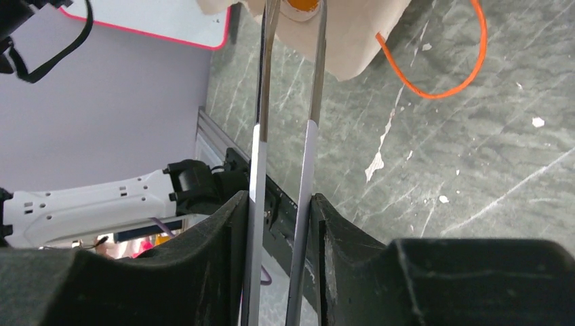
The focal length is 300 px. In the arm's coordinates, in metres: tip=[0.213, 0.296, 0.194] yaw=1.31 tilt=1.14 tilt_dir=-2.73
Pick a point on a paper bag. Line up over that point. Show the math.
Paper bag: at (358, 17)
Where the gripper would land: (456, 173)
Gap right in the picture ≈ -0.089 m
Gap up in the picture ≈ 0.154 m
Picture right, in the arm's axes = (cos(yaw), sin(yaw)) = (cos(1.31), sin(1.31)) = (0.258, 0.966)
Picture up, in the arm's axes = (-sin(yaw), cos(yaw)) = (-0.966, 0.258)
Move = gap right · picture right + gap up · picture up = -0.089 · (0.258, 0.966) + 0.154 · (-0.966, 0.258) = (-0.172, -0.046) m
Target = tip + move = (0.213, 0.296) + (-0.172, -0.046) = (0.041, 0.250) m
Length of the move = √((-0.172)² + (-0.046)²) = 0.178 m
Already lined up (within 0.02 m)? 0.178 ≥ 0.02, so no
